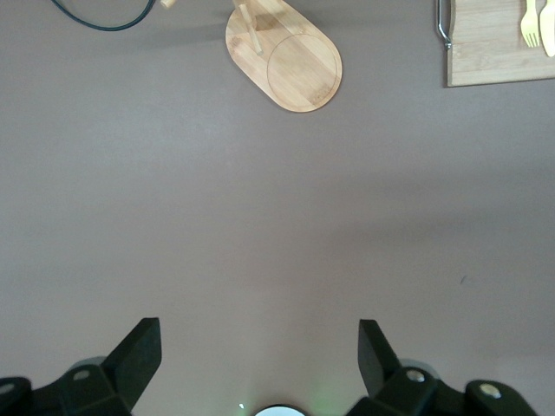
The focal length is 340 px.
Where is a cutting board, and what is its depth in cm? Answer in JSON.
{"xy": [297, 71], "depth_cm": 57.7}
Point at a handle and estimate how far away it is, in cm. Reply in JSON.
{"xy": [447, 43], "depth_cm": 56.0}
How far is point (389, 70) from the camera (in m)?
0.581
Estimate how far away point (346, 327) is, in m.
0.669
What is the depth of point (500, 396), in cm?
9.3
